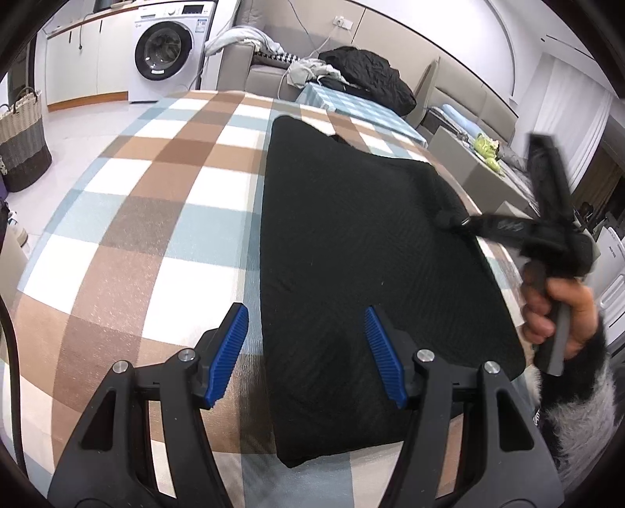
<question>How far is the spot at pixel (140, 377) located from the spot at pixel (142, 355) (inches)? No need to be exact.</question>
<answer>3 in</answer>
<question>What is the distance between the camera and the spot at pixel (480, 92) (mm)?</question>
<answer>1841 mm</answer>
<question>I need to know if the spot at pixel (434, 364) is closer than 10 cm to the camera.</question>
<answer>yep</answer>
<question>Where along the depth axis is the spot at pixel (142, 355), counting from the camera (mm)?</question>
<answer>123 mm</answer>
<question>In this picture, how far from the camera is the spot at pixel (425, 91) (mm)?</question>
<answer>1946 mm</answer>
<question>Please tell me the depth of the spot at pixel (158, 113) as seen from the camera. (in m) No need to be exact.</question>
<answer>0.34 m</answer>
